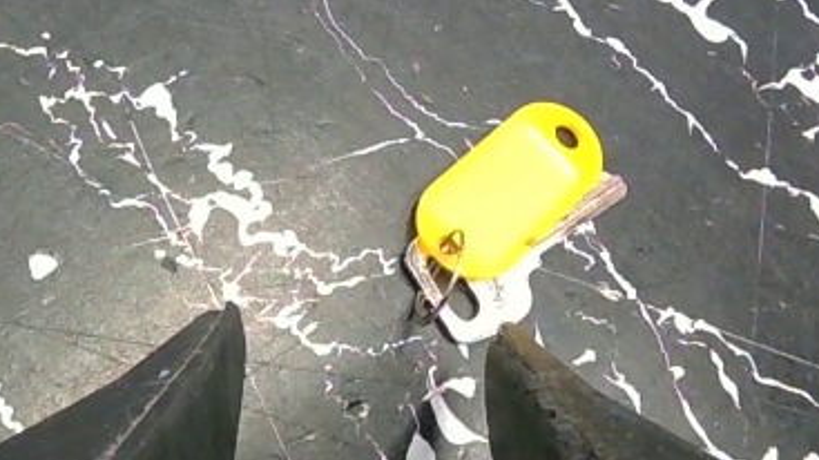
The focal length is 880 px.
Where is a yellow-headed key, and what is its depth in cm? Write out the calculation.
Location: (507, 193)
Edge pixels: (471, 150), (548, 234)
Size in pixels = √((548 − 471)² + (234 − 150)²) = 114 px
Physical size ≈ 2.2 cm
Distance from the camera = focal length × physical size ÷ size in pixels = 880 × 2.2 ÷ 114 = 17.0 cm
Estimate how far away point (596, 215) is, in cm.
18.1
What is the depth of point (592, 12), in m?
0.198
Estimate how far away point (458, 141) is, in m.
0.178
